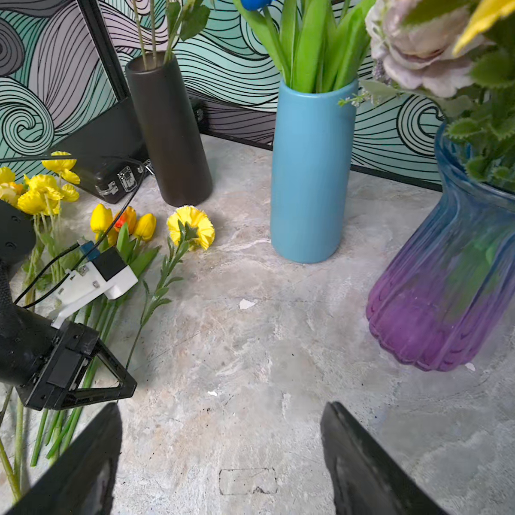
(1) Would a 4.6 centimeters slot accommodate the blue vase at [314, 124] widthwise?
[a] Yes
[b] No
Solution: b
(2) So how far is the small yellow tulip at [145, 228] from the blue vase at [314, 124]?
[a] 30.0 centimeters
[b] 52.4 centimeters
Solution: a
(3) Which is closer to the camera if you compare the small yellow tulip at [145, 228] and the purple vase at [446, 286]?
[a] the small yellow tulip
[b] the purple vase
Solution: b
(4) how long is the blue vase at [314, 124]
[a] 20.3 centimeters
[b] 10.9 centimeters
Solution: a
